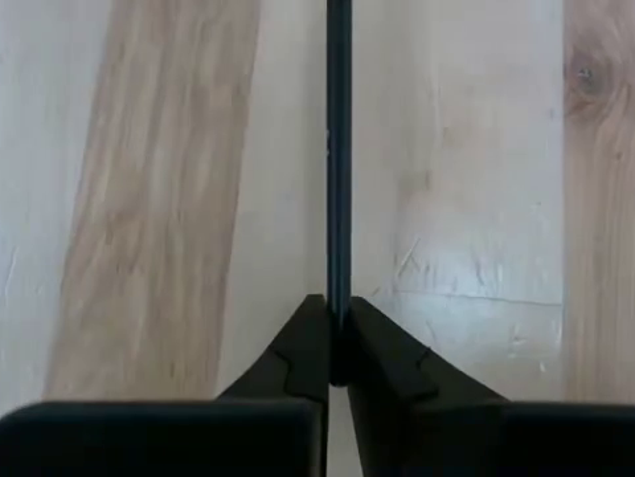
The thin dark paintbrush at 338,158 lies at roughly 12 cm from the camera.
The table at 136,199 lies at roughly 12 cm from the camera.
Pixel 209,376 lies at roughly 11 cm from the camera.
